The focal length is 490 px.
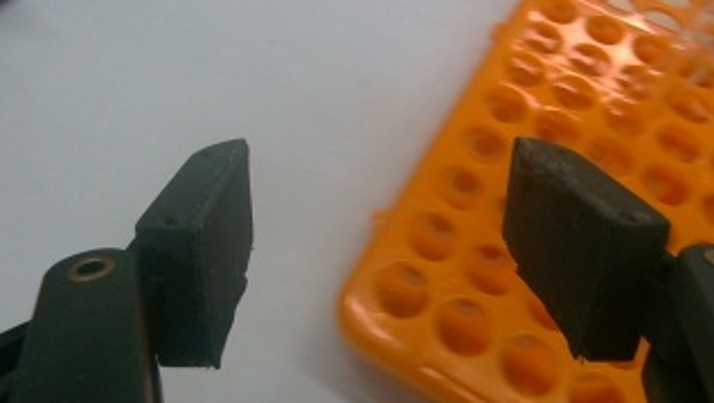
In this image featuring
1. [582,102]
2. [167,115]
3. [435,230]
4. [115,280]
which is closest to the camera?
[115,280]

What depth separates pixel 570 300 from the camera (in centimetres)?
8.5

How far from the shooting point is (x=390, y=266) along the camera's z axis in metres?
0.17

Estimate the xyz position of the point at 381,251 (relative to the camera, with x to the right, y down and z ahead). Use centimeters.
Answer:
(0.8, 1.7, 16.7)

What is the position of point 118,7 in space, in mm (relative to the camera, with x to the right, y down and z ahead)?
(-137, -111, 270)

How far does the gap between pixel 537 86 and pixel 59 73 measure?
0.771ft

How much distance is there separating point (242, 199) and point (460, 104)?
0.13 meters

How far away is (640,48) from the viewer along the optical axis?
22.2cm

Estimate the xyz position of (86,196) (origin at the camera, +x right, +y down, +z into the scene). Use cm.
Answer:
(-12.2, -0.2, 21.7)

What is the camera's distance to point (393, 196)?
0.754ft

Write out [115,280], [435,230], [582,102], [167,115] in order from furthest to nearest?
[167,115] > [582,102] > [435,230] > [115,280]

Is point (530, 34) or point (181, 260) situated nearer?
point (181, 260)

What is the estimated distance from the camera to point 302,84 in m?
0.26

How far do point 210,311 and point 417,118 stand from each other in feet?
0.64

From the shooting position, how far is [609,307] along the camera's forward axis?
7.8 cm

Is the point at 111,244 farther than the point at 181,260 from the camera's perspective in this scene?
Yes

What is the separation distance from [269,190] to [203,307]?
155 mm

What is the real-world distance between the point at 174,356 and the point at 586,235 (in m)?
0.07

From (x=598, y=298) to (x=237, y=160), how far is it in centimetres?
6.7

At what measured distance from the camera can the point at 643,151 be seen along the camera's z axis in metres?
0.19

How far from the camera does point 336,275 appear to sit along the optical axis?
0.691 feet

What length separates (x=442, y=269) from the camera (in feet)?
0.54
